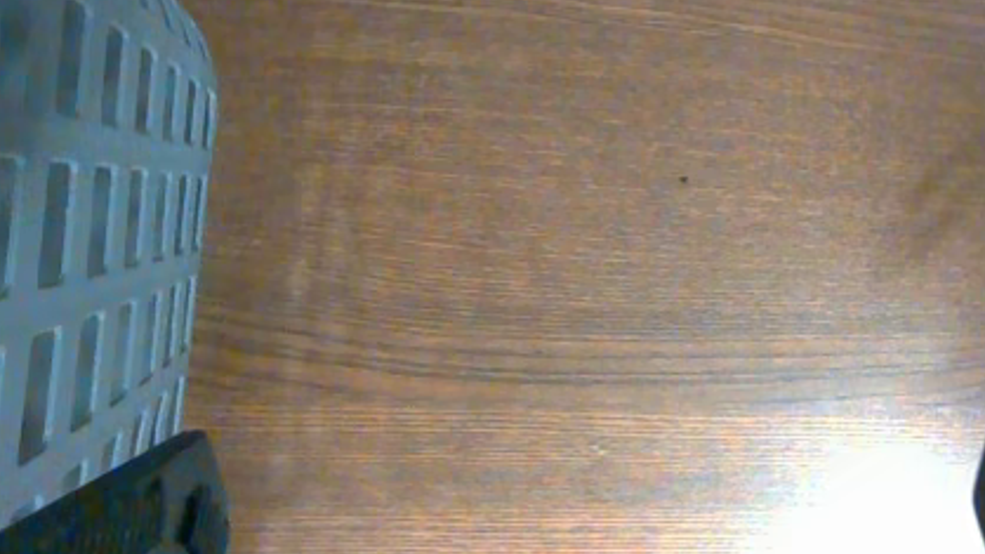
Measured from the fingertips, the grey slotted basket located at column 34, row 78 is 136mm away.
